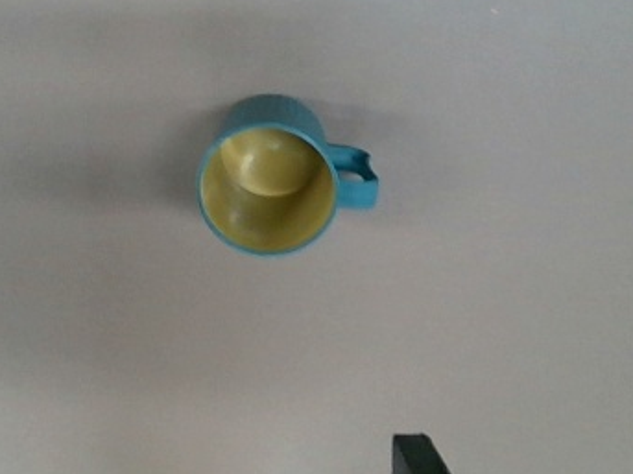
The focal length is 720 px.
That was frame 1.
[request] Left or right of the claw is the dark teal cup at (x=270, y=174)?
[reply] right
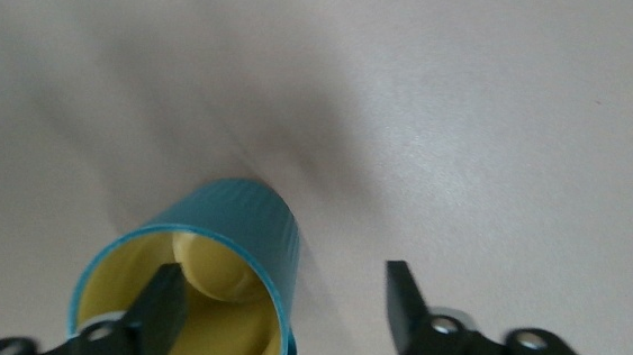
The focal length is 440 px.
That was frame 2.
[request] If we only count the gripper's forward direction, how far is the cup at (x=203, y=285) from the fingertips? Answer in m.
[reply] about 0.069 m
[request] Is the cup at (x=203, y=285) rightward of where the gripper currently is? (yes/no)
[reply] no
